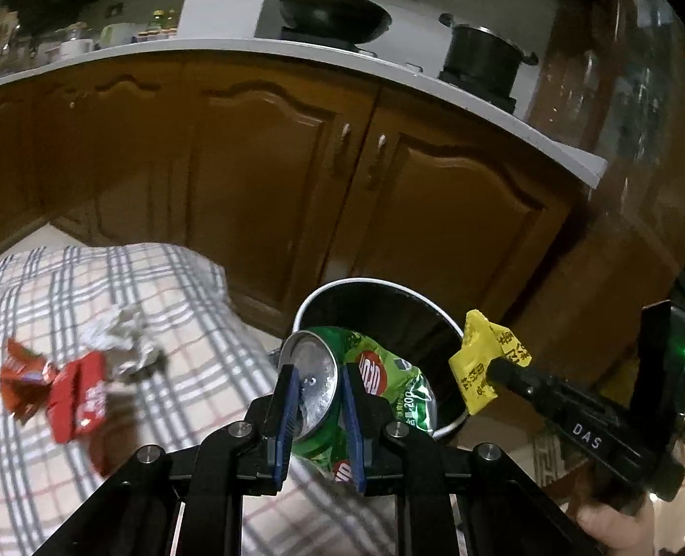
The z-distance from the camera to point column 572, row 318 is 53 cm.
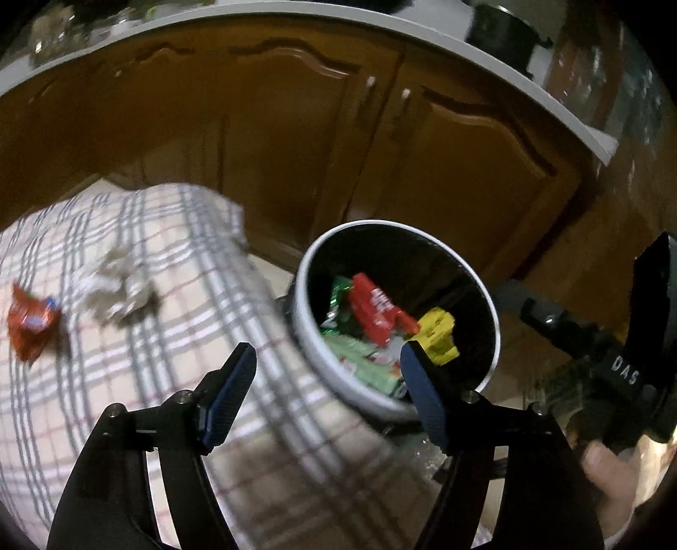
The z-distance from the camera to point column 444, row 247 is 27 cm.
